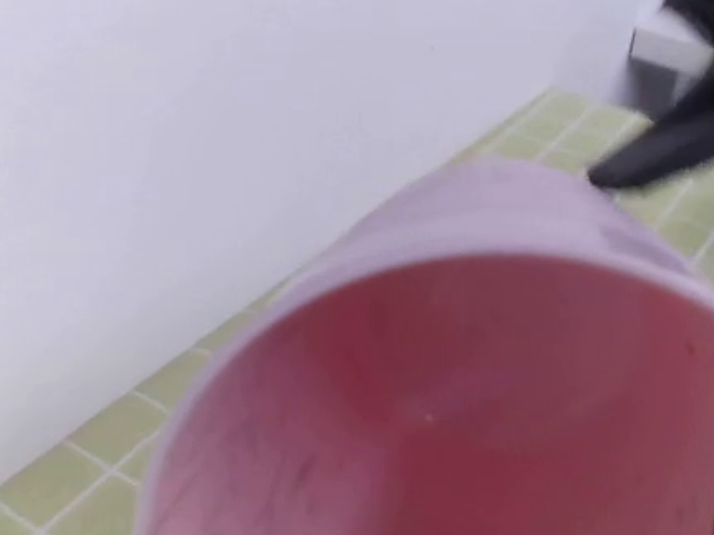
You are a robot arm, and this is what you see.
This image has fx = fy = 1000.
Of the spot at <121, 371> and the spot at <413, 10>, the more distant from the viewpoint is the spot at <413, 10>.
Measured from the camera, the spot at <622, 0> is 100 cm away.
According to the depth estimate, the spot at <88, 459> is 57 cm from the camera.
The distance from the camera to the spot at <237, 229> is 63 cm.
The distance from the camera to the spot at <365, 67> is 68 cm.
